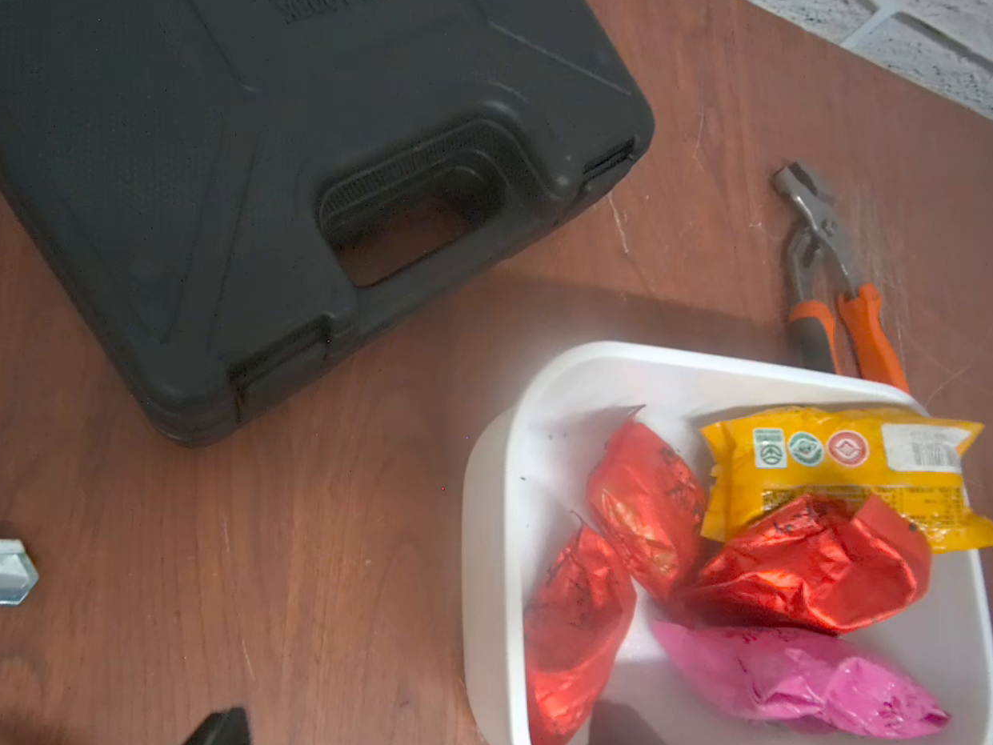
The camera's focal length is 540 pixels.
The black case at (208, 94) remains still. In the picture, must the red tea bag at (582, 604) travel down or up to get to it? up
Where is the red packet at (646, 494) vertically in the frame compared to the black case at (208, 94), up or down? down
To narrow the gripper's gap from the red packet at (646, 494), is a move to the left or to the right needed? right
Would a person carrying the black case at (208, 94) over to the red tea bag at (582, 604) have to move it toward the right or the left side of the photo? right
